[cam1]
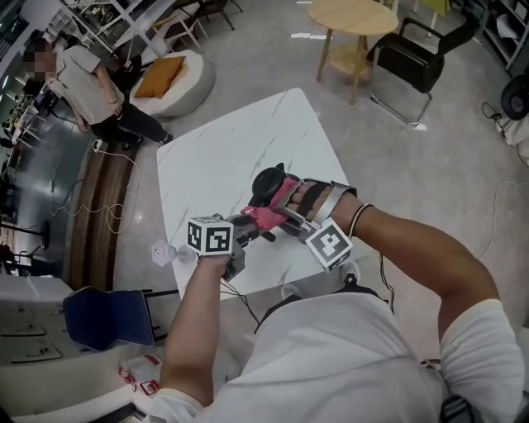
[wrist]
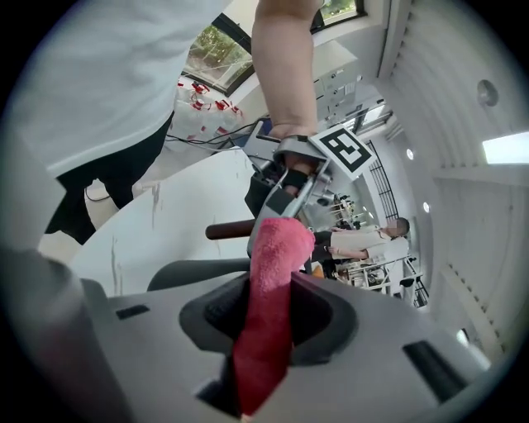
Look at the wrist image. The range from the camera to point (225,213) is 34.8cm.
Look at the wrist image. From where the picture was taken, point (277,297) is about 8.0cm away.
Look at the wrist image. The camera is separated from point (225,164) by 41.1cm.
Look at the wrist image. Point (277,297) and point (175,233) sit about 24.8cm from each other.
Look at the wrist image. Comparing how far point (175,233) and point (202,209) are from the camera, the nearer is point (175,233).
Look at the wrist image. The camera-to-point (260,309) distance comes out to 7.7cm.
